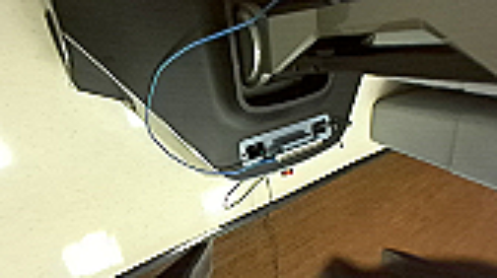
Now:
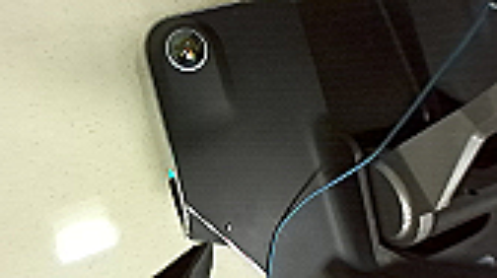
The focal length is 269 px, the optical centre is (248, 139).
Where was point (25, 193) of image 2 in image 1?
out of view
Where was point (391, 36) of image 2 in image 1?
out of view
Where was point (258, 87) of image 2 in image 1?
out of view
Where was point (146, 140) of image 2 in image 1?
out of view
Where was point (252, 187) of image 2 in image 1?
[133, 29]
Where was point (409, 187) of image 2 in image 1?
[261, 36]
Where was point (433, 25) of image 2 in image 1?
out of view
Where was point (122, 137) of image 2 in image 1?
out of view
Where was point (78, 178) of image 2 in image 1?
out of view
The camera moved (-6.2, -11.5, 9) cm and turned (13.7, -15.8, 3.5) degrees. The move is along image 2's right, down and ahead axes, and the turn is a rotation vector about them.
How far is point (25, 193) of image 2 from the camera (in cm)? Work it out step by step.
Match in image 1: out of view, so can't triangulate
Depth ≈ 57.1 cm
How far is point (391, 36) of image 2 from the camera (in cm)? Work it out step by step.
Match in image 1: out of view, so can't triangulate
Depth ≈ 45.3 cm
